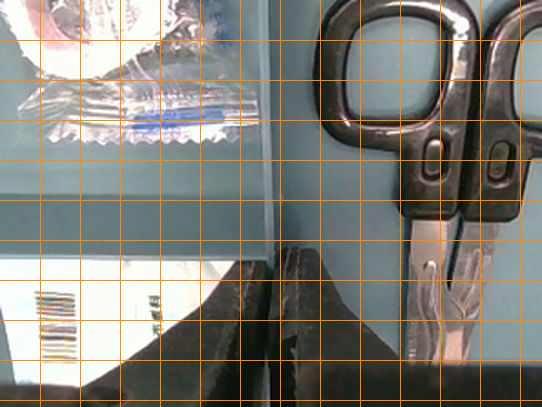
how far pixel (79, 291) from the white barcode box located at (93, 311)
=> Estimated: 0.6 centimetres.
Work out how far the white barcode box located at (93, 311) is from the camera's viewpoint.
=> Estimated at 16.2 centimetres.
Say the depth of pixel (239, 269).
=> 12.8 centimetres, roughly.
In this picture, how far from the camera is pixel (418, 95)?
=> The camera is 14.1 centimetres from pixel (418, 95).
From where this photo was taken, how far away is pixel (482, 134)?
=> The camera is 13.8 centimetres from pixel (482, 134).
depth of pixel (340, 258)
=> It's about 15.9 centimetres away.
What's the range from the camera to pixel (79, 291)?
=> Pixel (79, 291) sits about 15.9 centimetres away.
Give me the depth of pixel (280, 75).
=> Close to 14.1 centimetres.
